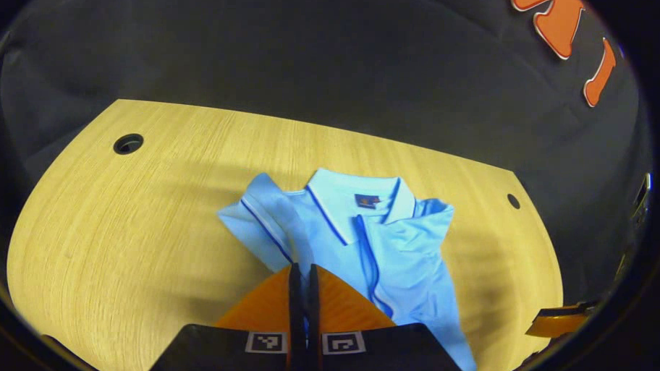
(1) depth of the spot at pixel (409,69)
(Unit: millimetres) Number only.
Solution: 304
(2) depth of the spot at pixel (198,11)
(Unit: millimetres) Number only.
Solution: 188
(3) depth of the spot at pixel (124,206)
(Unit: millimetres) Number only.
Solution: 218
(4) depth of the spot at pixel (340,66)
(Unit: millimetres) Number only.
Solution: 298
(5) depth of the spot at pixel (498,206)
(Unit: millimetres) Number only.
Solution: 436
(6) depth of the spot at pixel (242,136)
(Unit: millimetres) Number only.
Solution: 368
